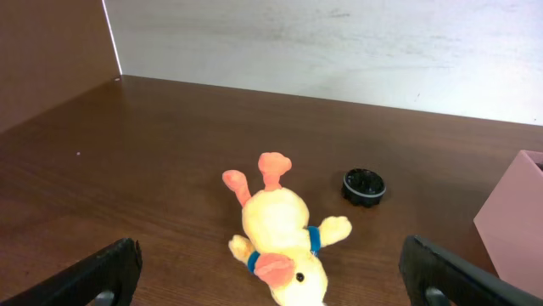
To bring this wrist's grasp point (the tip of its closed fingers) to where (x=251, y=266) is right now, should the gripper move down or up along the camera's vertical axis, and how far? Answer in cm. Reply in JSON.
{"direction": "down", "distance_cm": 6.5}

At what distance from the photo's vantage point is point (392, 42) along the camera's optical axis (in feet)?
1.729

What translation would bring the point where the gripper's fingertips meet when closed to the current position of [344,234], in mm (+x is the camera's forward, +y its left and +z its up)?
(159, -67, -41)

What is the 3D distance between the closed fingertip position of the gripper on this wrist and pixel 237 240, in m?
0.178

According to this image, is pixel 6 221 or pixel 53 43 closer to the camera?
pixel 6 221

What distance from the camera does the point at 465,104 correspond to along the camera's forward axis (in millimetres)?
556

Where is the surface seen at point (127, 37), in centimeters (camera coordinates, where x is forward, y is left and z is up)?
(65.1, 34.7, 27.6)

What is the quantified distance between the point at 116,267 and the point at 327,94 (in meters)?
0.580

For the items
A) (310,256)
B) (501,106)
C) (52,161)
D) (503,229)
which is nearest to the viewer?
(310,256)

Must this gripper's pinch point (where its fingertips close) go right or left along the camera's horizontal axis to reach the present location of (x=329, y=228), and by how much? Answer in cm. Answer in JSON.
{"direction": "right", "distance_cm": 5.3}

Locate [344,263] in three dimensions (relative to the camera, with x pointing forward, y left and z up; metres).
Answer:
(0.280, -0.072, -0.112)

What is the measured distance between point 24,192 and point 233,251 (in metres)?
0.297

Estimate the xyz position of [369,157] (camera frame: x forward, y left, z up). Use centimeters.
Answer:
(43.4, -15.2, -0.6)

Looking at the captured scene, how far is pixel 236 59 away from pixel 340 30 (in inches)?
9.11

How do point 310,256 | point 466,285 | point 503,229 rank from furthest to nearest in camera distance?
point 503,229 → point 310,256 → point 466,285

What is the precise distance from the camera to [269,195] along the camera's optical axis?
26.4 centimetres

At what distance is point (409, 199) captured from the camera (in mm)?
360

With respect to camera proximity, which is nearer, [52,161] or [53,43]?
[52,161]

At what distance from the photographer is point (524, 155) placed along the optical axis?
257 mm

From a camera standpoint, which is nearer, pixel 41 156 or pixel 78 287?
pixel 78 287

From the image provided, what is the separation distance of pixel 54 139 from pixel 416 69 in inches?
26.23

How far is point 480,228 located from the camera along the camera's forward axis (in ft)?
0.998

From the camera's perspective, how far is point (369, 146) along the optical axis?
462mm

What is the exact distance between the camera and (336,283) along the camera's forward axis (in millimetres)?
262

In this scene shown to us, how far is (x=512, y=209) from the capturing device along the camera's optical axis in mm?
256

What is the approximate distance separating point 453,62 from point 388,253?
425 millimetres

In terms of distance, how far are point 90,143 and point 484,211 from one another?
1.821ft
